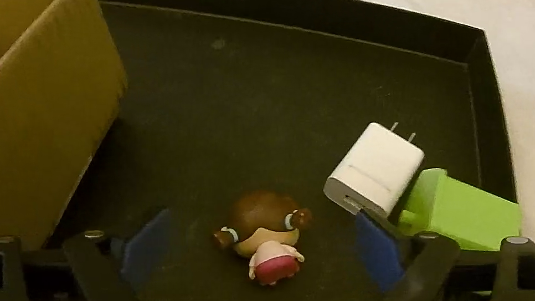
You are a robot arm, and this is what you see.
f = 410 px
From the camera's view, which side of the white charger near <376, 173> should I push, right or left, to slide it toward the brown-haired doll near <266, 240>? -> right
Seen through the front of a slide of this image, which side holds the white charger near <376, 173>, right or left? -> right
